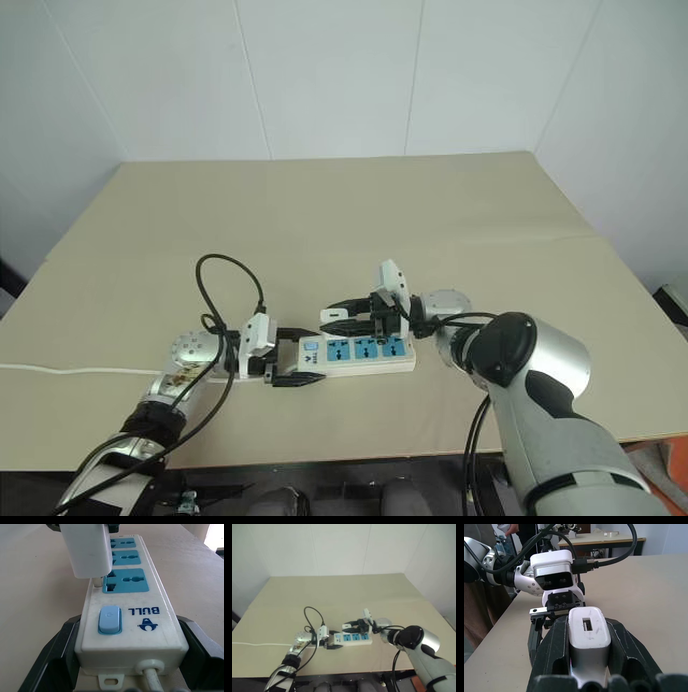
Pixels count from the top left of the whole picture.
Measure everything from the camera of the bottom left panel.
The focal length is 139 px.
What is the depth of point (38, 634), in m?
0.107
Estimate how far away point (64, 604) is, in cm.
13.0
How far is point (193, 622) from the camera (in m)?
0.076
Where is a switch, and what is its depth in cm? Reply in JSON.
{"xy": [110, 620], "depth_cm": 7.5}
